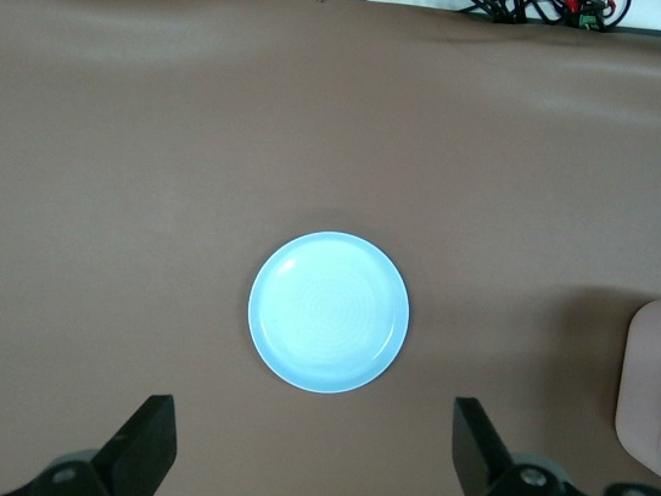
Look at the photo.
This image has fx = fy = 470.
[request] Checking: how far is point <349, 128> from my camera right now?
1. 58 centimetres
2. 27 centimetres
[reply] 1.
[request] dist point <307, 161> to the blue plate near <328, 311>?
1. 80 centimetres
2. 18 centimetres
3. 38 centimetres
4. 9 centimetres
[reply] 2.
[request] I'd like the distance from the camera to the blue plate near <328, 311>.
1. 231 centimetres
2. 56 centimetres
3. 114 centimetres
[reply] 2.
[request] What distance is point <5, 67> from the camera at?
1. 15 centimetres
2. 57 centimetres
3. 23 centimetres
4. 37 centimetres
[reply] 2.
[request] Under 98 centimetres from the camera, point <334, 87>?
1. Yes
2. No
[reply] 1.
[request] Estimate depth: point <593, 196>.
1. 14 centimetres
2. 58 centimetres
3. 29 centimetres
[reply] 2.
